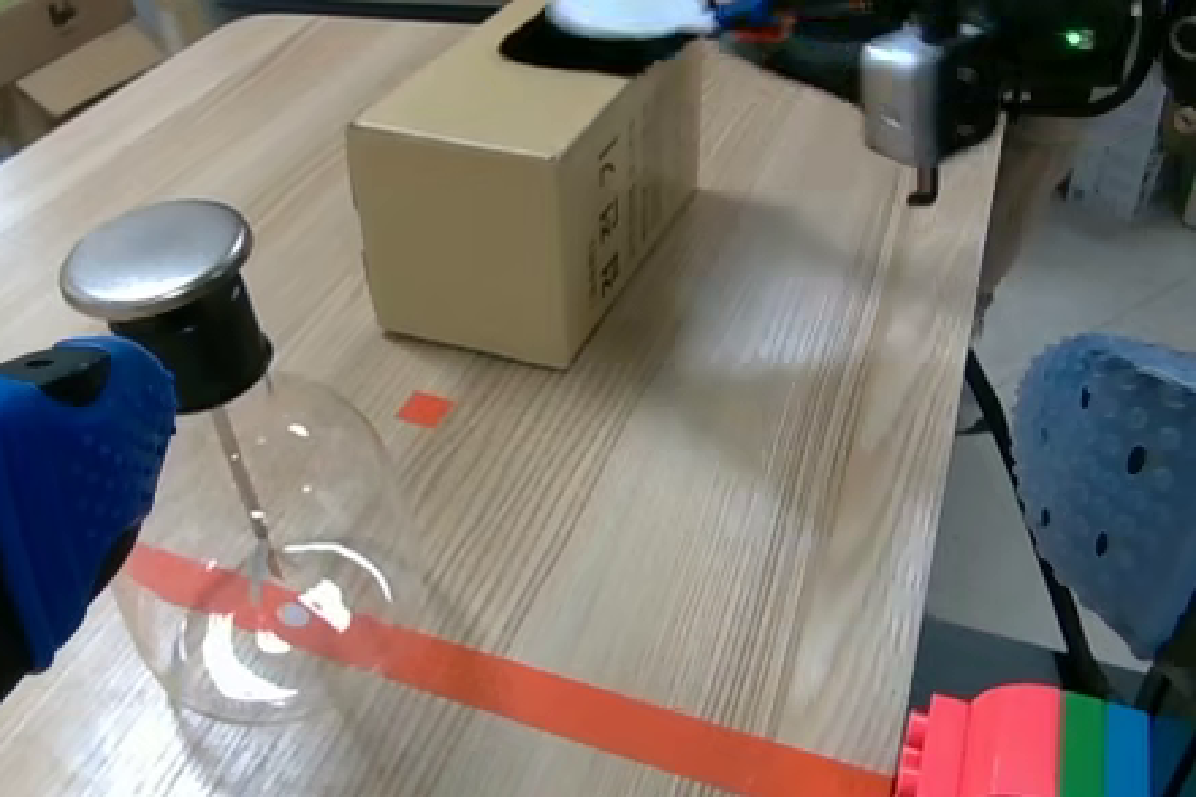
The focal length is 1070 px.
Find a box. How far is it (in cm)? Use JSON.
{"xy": [516, 185], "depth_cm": 41.7}
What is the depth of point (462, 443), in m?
0.434
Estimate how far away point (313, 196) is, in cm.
61.2
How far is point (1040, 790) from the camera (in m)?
0.245
